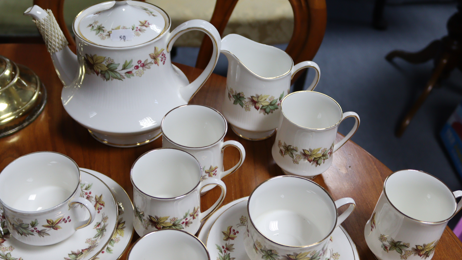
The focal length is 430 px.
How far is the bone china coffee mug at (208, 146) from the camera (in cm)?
64.3
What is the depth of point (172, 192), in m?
0.549
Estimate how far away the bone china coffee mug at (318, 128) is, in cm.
63.3
